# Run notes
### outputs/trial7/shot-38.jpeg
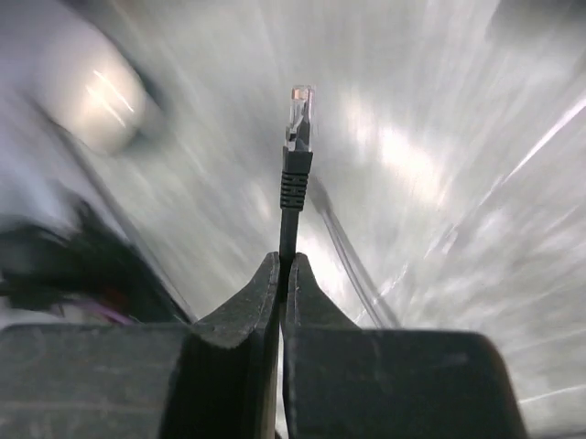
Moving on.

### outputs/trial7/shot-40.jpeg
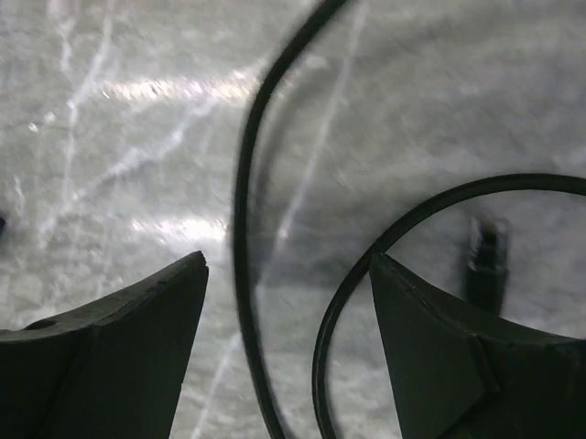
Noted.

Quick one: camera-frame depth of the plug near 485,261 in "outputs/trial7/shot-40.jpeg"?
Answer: 6 in
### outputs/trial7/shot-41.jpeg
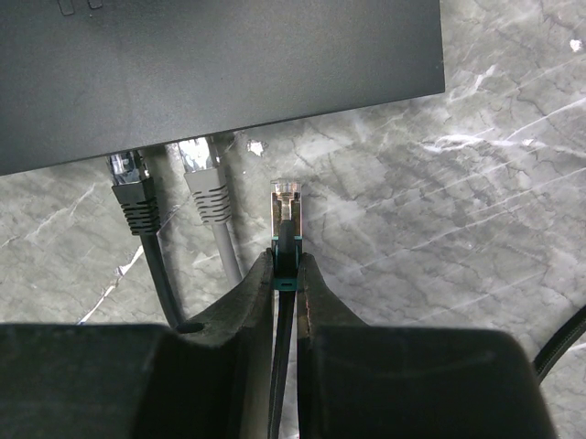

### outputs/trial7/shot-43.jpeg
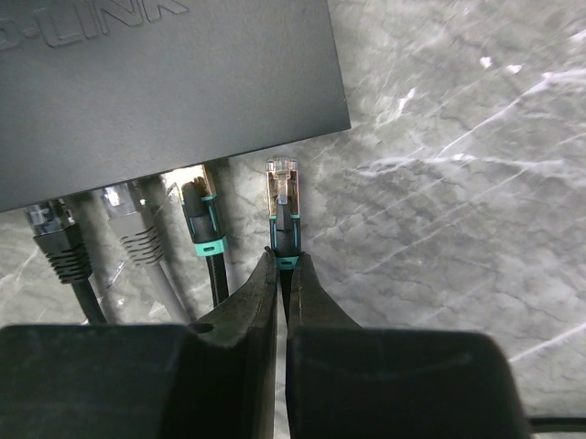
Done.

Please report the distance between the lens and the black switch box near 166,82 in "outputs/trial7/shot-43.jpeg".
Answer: 4 in
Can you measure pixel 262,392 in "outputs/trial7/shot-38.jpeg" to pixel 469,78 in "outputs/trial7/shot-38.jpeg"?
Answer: 15 in
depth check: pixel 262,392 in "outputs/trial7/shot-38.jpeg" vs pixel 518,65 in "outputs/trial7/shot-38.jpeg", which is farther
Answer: pixel 518,65 in "outputs/trial7/shot-38.jpeg"
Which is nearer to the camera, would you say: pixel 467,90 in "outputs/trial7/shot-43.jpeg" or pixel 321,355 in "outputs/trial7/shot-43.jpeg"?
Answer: pixel 321,355 in "outputs/trial7/shot-43.jpeg"
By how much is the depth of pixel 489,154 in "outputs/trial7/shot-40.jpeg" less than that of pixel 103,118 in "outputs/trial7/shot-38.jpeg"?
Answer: 13 in
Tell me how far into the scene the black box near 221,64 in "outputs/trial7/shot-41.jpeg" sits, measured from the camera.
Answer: 4 in
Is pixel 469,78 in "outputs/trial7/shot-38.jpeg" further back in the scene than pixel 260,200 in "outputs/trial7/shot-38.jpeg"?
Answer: nope
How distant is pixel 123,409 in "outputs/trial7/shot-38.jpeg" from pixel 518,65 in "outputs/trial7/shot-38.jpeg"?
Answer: 16 in
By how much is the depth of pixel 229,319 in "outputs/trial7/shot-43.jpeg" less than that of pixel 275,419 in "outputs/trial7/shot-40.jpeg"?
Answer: 4 in
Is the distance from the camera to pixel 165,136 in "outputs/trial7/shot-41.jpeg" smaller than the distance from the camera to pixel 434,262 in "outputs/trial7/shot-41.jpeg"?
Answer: yep
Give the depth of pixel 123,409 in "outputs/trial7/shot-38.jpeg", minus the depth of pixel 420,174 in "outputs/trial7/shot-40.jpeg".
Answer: -4 in
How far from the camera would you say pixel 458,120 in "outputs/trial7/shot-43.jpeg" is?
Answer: 5 in
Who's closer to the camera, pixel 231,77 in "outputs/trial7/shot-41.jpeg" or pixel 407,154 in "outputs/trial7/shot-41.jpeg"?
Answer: pixel 231,77 in "outputs/trial7/shot-41.jpeg"
